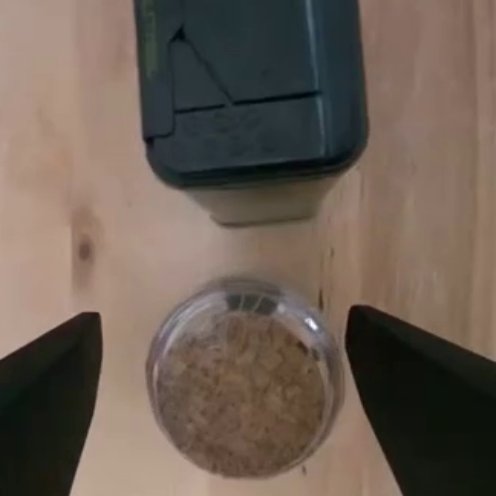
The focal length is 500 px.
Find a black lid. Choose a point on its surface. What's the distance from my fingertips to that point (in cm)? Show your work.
Where the fingertips would meet: pixel (229, 336), depth ~ 11.0 cm
Black lid: pixel (248, 31), depth ~ 6.7 cm
Forward = object depth - fingertip depth = 6.7 - 11.0 = -4.3 cm
Right of the fingertips ~ -0.1 cm
Down from the fingertips ~ -4.9 cm
Straight-line distance = sqrt(forward**2 + right**2 + down**2) = sqrt((-4.3)**2 + (-0.1)**2 + (-4.9)**2) = 6.5 cm
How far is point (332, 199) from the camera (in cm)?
14.4
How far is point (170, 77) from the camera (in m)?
0.069
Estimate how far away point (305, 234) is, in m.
0.145
